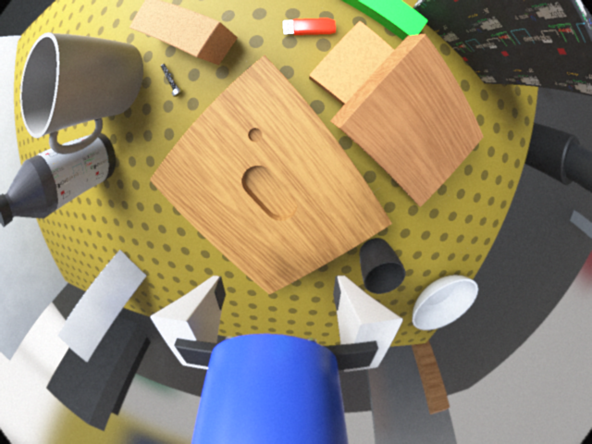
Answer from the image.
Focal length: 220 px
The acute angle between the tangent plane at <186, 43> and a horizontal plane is 0°.
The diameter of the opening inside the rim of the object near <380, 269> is 5 cm.
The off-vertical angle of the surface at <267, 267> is 90°.
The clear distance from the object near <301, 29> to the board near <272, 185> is 3 cm.
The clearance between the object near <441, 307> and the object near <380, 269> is 8 cm.
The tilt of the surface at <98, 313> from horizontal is 64°.
